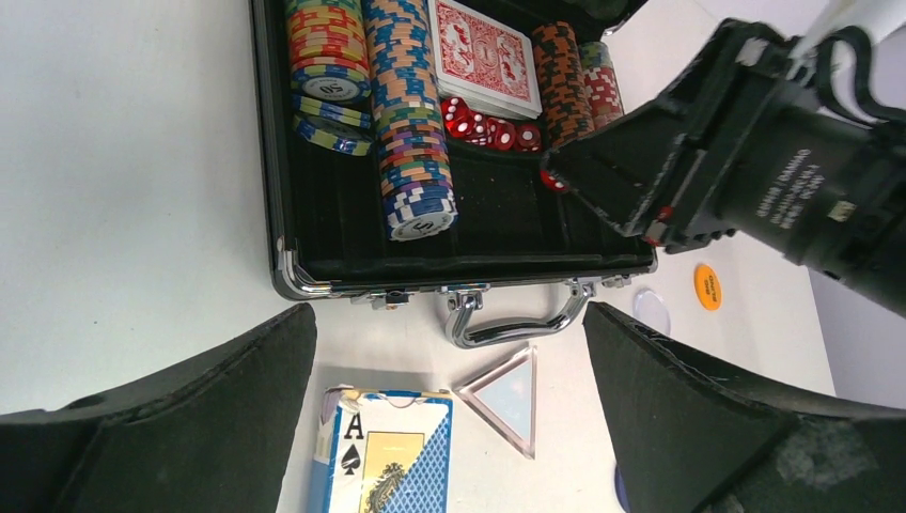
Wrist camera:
- Which side of the fingers is the handle at pixel 508,330 on, and how far over? I need it in centimeters. Count right as positive.
= +3.6
- What is the forward (approach-axis) distance from the jaw tips to the handle at pixel 508,330? I need it in centimeters.
= 7.3
